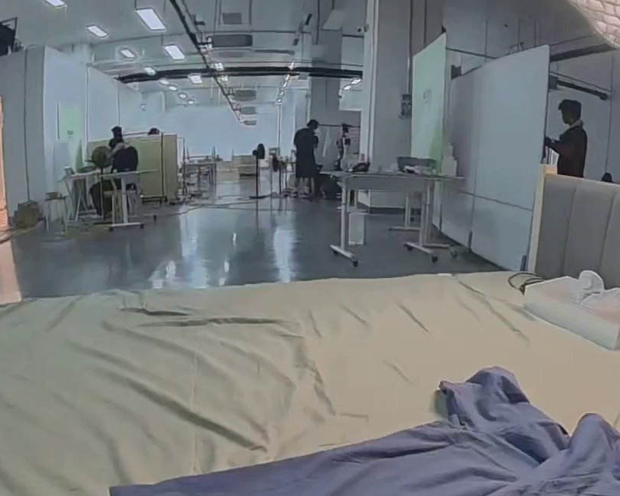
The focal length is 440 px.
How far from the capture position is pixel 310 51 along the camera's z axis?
7429 millimetres

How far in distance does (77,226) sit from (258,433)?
6287 mm

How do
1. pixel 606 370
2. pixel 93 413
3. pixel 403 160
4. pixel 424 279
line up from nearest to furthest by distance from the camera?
pixel 93 413, pixel 606 370, pixel 424 279, pixel 403 160

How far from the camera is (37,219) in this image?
20.139 feet

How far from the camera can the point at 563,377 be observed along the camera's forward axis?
673 mm

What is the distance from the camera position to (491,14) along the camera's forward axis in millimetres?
6388

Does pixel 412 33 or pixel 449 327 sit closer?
pixel 449 327

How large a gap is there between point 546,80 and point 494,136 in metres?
0.867

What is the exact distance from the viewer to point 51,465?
0.446m

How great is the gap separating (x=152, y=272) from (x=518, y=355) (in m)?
3.180

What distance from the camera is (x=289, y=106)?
24.469 feet

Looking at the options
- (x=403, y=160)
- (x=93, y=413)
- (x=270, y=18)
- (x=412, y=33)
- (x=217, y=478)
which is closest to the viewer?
(x=217, y=478)

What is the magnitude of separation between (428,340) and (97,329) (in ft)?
2.355

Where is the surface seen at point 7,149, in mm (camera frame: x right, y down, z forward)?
(-4885, -1838, 6025)

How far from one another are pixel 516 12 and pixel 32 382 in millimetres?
8245

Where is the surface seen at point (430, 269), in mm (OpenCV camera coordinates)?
(955, 157, 3376)

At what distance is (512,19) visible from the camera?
642.4cm

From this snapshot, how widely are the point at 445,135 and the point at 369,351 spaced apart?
382.3 cm

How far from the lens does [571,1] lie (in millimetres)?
1197

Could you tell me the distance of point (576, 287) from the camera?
1003mm

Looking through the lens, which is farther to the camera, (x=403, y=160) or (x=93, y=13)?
(x=93, y=13)

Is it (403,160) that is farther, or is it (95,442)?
(403,160)

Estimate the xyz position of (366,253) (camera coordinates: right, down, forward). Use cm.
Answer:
(49.5, 4.5, 384.6)
